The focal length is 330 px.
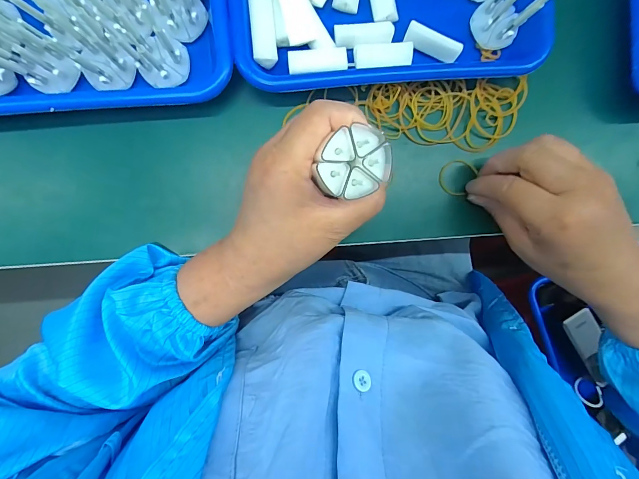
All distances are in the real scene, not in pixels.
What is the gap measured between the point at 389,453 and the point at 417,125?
0.787ft

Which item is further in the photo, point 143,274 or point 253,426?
point 143,274

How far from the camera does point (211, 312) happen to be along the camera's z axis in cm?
22.6

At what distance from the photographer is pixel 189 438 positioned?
163 millimetres

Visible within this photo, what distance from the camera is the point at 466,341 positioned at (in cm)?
24.0

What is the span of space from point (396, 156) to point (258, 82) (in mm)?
126

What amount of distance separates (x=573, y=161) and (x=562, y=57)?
14.7 centimetres

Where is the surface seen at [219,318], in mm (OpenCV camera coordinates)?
(-70, 55, 233)

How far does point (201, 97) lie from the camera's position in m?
0.253

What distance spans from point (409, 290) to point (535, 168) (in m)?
0.185

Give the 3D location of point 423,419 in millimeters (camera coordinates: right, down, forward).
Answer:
(61, 106, 196)

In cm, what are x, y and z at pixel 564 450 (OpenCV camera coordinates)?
(13.0, 11.2, 17.6)

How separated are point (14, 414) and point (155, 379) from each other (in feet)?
0.266

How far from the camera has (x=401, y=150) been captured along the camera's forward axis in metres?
0.284

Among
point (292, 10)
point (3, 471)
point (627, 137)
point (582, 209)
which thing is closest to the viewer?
point (3, 471)

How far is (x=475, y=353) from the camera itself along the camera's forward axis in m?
0.232

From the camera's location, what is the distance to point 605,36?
0.297 metres

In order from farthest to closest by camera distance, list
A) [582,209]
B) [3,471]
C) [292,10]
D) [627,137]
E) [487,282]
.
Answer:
[487,282] → [627,137] → [292,10] → [582,209] → [3,471]

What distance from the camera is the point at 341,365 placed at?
0.200 m

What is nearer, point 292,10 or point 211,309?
point 211,309

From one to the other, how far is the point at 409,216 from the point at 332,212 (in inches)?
4.55

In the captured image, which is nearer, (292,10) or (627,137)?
(292,10)

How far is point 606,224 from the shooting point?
226 millimetres
